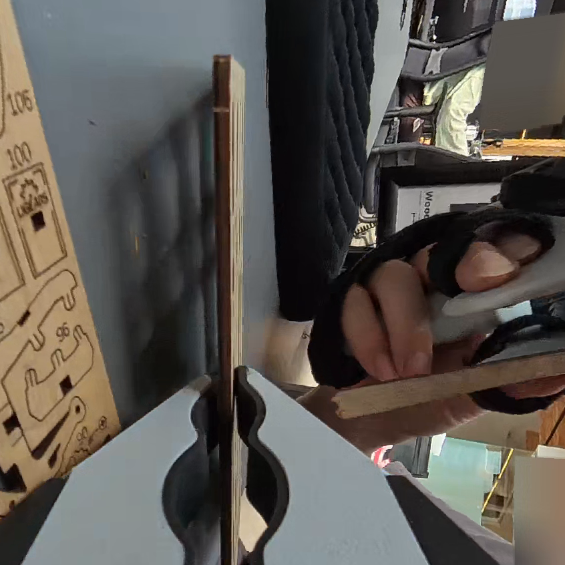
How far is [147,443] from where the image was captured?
0.321ft

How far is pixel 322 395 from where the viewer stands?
27.4cm

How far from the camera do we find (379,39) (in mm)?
466

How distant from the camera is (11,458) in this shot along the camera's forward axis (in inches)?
3.18

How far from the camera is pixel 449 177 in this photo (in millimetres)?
771

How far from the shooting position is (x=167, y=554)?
0.07m

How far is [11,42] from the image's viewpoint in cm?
8.6

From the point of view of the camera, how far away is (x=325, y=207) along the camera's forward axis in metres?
0.25

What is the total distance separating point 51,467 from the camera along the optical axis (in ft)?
0.30
